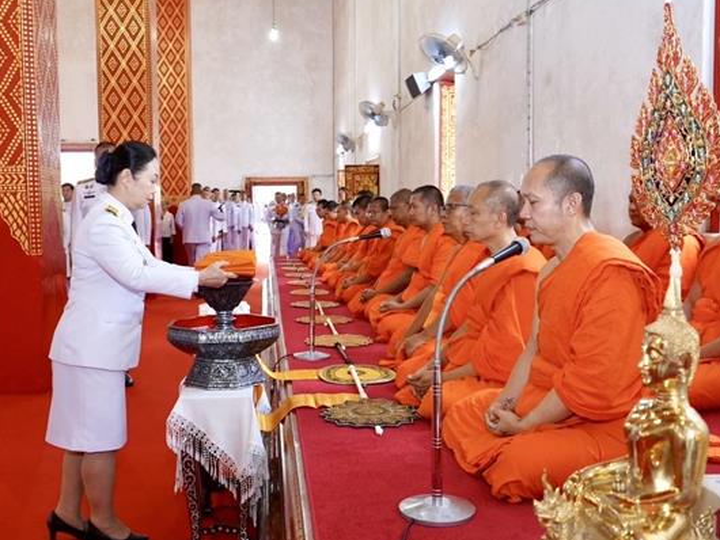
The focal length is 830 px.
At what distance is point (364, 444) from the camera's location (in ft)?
10.5

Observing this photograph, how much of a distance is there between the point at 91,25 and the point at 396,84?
8.96 meters

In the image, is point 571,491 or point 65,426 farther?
point 65,426

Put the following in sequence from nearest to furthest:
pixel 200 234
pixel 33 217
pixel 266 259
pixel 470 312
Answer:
pixel 470 312 < pixel 33 217 < pixel 200 234 < pixel 266 259

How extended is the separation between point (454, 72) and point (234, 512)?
605 centimetres

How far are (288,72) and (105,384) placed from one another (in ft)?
59.6

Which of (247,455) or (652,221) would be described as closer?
(652,221)

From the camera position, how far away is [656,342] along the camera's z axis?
140cm

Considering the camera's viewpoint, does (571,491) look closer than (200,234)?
Yes

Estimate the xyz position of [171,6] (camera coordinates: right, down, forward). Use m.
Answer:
(-3.39, -4.76, 14.96)

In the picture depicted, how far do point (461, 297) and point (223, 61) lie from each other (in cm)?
1727

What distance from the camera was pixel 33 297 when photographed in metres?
5.86

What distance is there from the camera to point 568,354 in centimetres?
271

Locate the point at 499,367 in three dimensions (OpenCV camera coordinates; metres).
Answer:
(0.59, 0.41, 3.48)

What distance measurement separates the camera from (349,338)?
212 inches

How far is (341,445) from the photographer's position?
318 cm

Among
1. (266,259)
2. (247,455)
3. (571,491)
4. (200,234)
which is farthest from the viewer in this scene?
(266,259)

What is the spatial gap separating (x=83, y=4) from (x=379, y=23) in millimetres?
8162

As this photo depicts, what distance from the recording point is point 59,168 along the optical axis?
621 centimetres

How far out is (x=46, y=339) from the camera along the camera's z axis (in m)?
5.93

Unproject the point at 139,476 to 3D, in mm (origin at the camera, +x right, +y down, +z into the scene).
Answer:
(-1079, 1013, 4074)

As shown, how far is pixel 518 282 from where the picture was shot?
3.49m

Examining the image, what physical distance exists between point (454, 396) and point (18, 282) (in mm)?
3641
